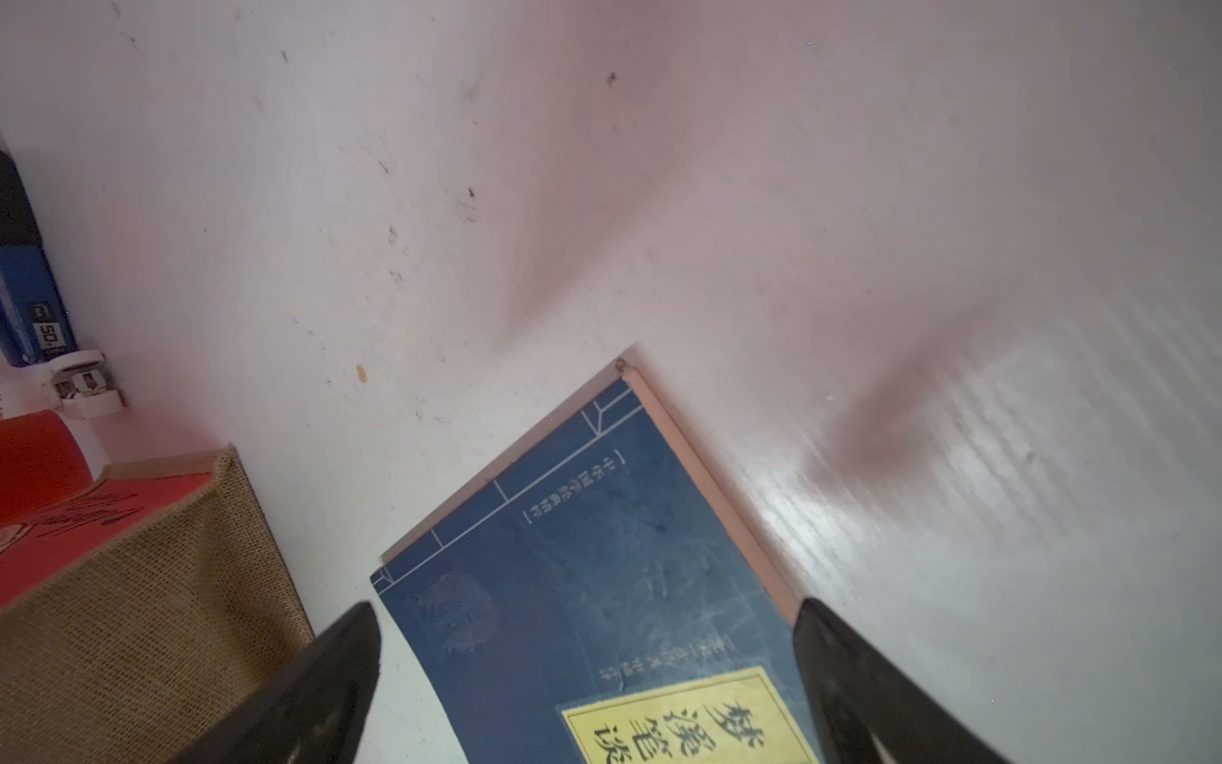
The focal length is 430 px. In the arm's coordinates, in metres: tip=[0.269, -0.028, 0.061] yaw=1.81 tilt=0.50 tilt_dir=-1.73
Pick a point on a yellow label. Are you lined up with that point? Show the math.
Yellow label: pixel (723, 717)
Going straight down, the gripper lands at: (661, 510)
Error right in the image ≈ 0.025 m
Error up in the image ≈ -0.070 m
Image right, in the arm's axes = (cos(yaw), sin(yaw)) = (cos(1.81), sin(1.81)) = (-0.237, 0.972)
Image up, in the arm's axes = (-sin(yaw), cos(yaw)) = (-0.972, -0.237)
Move = error right × image right + error up × image up = 0.025 × (-0.237, 0.972) + (-0.070) × (-0.972, -0.237) = (0.062, 0.041) m
Target = tip + move = (0.269, -0.028) + (0.062, 0.041) = (0.331, 0.013) m
Distance to move = √(0.062² + 0.041²) = 0.074 m
Lined up (within 0.02 m)? 0.074 ≥ 0.02, so no
